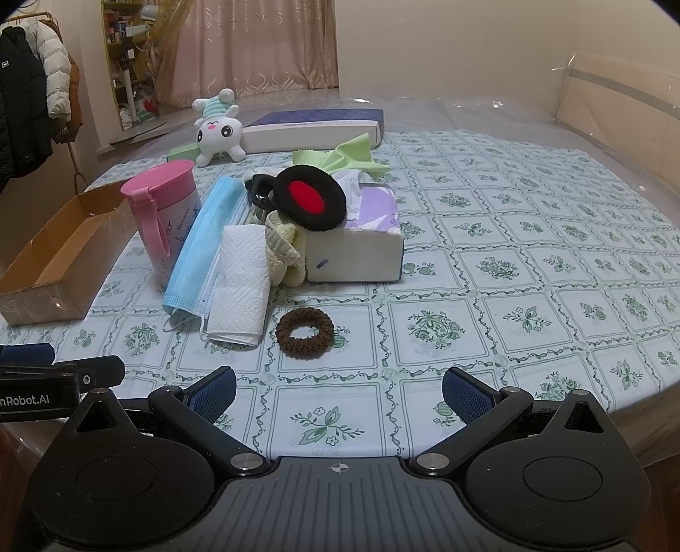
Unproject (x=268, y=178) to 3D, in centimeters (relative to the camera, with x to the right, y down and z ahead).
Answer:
(-7.8, -12.5, 32.5)

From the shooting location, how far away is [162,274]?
34.4 cm

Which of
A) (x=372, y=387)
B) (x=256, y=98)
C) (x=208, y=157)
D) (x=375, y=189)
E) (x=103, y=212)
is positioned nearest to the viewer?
(x=372, y=387)

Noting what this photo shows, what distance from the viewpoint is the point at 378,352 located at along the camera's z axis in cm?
27.0

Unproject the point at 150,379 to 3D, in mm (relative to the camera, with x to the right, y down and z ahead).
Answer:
(-180, 83, 254)

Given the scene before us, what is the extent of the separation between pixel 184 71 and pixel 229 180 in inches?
90.51

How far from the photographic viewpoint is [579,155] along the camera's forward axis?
0.755m

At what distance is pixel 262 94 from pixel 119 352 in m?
2.210

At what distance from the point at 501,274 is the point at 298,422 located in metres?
0.275

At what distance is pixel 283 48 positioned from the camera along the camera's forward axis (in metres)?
1.714

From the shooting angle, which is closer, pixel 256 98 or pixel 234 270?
pixel 234 270

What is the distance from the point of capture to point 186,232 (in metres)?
0.323

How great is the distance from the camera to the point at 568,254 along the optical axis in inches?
14.25

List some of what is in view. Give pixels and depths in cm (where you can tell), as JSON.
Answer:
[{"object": "white plush toy", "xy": [219, 128], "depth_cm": 63.6}, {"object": "blue face mask", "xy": [204, 246], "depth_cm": 30.5}, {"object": "brown hair scrunchie", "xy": [304, 333], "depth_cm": 29.0}, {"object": "pink lidded cup", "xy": [164, 217], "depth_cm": 29.5}, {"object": "folded white paper towel", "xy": [240, 283], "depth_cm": 28.6}, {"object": "open cardboard box", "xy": [55, 255]}]

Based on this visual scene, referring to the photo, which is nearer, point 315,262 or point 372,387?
point 372,387

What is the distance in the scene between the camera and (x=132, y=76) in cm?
138.3

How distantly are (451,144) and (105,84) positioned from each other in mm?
2078

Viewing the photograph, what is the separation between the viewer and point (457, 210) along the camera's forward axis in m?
0.453
